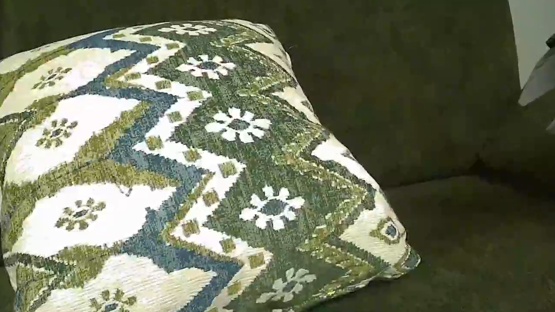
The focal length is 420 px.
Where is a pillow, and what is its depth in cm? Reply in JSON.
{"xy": [173, 183], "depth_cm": 35.3}
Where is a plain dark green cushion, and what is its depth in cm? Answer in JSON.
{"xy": [403, 47], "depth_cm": 74.3}
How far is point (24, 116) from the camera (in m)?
0.38
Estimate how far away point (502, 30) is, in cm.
84.1
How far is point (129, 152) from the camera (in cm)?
35.4
